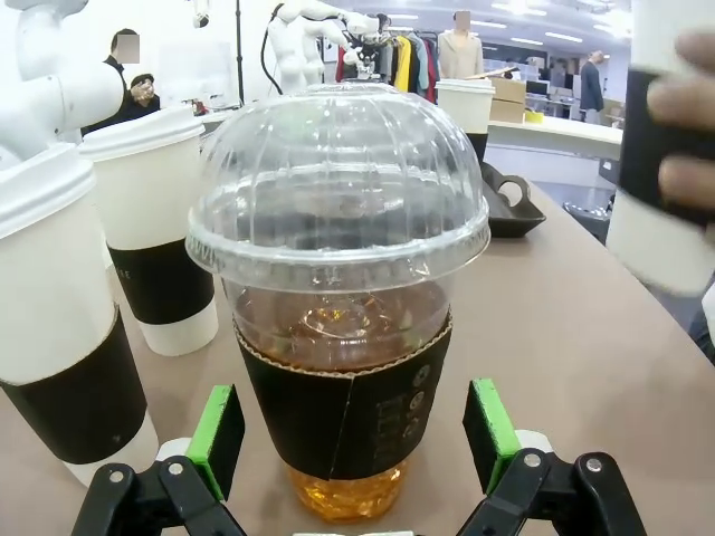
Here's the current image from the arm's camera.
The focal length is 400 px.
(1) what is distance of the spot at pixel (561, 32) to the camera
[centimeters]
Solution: It's about 466.6 cm away.
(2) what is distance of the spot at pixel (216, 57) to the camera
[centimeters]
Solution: It's about 205.2 cm away.
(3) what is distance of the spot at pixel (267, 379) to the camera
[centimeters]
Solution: It's about 11.6 cm away.
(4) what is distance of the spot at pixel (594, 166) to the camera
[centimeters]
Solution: It's about 417.6 cm away.
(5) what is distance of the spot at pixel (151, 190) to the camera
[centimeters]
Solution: It's about 21.0 cm away.
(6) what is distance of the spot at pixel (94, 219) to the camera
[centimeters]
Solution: It's about 14.2 cm away.
